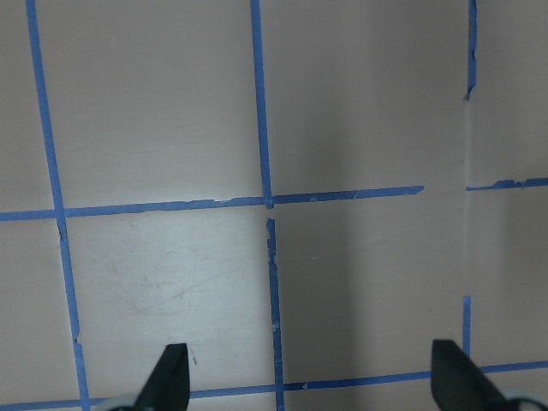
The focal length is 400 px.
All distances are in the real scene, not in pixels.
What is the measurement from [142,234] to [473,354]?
443 mm

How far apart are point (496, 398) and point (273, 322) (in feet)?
1.335

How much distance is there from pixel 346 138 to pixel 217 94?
0.153 metres

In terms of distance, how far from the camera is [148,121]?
1.454 feet

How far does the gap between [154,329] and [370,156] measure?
330mm

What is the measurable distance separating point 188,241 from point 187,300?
0.243ft

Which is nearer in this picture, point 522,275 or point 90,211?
point 90,211

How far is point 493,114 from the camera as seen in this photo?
463 millimetres

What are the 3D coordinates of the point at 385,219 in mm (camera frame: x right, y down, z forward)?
(125, 18, 478)

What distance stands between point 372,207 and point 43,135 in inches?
14.94

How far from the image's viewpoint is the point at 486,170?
47.5cm

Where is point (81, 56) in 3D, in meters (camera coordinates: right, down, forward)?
(-0.213, -0.158, 0.427)

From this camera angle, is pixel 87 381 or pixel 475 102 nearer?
pixel 475 102

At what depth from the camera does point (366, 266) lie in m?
0.487

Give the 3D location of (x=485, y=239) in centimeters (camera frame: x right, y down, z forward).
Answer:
(25.0, 4.3, 49.0)

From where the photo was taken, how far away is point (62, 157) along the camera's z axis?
0.445 metres

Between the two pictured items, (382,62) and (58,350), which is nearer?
(382,62)

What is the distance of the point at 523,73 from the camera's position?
45.6 centimetres

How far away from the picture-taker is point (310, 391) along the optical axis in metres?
0.510

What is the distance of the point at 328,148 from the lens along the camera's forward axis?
0.460m

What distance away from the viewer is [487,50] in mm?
449
